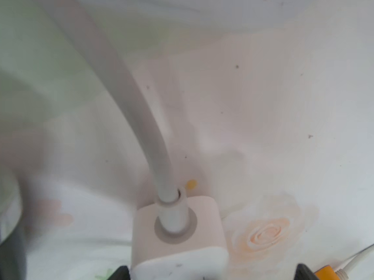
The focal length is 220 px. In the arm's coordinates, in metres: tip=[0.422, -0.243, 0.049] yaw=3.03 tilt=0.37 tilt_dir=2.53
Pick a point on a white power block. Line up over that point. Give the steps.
White power block: pixel (179, 246)
Going straight down, the gripper lands at: (214, 279)
Error right in the picture ≈ -0.011 m
Error up in the picture ≈ 0.021 m
Picture right, in the arm's axes = (cos(yaw), sin(yaw)) = (cos(3.03), sin(3.03)) = (-0.994, 0.111)
Picture up, in the arm's axes = (-sin(yaw), cos(yaw)) = (-0.111, -0.994)
Move = error right * picture right + error up * picture up = -0.011 * (-0.994, 0.111) + 0.021 * (-0.111, -0.994) = (0.009, -0.022) m
New position = tip + move = (0.422, -0.243) + (0.009, -0.022) = (0.431, -0.265) m
Distance to move = sqrt(0.009^2 + (-0.022)^2) = 0.024 m
Lined up to begin with (within 0.02 m)? 0.024 >= 0.02, so no
